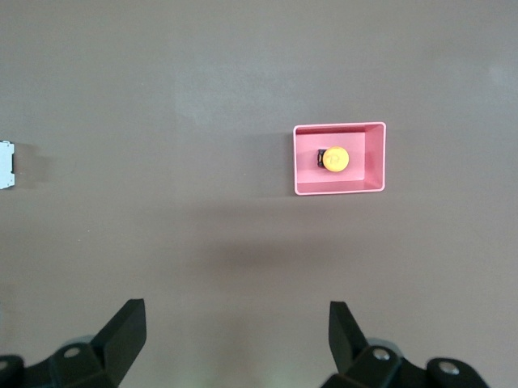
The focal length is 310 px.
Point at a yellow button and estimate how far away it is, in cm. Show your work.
Position in the image: (335, 158)
Opposite edges: (323, 159), (349, 159)
Size in the image = 349 - 323 = 26 px
True size ≈ 3.9 cm
Distance = focal length · true size / size in the image = 310 · 3.9 / 26 = 46.5 cm
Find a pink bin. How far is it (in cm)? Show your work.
Position in the image: (362, 139)
Opposite edges: (293, 160), (384, 157)
Size in the image = √((384 - 293)² + (160 - 157)²) = 91 px
True size ≈ 15.0 cm
Distance = focal length · true size / size in the image = 310 · 15.0 / 91 = 51.1 cm
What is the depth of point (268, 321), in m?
0.61
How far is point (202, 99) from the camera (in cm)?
53.6
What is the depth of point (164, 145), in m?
0.55
